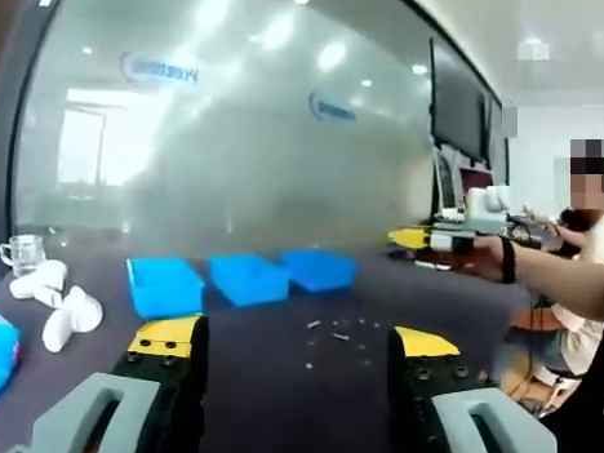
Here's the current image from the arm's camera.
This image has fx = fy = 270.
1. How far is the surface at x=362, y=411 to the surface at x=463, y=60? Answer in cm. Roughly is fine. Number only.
273
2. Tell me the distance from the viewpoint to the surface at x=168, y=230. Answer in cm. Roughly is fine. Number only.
68
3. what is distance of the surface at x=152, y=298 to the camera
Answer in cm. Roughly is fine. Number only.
35
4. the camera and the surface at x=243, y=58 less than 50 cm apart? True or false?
False
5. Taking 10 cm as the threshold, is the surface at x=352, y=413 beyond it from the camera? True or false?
True
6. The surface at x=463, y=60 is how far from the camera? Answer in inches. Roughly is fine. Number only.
72
